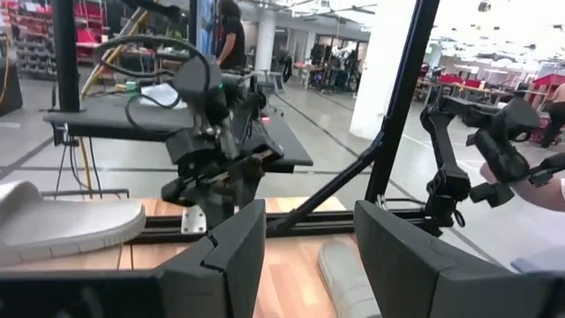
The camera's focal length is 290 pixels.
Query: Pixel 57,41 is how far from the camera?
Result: ~30.2 inches
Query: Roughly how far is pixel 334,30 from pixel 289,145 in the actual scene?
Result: ~200.7 inches
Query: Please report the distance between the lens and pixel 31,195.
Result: ~14.3 inches
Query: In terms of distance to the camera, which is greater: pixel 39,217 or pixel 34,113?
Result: Pixel 34,113
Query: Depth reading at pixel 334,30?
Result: ~214.8 inches
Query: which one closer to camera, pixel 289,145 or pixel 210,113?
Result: Pixel 210,113
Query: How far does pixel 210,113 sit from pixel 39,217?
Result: ~9.6 inches
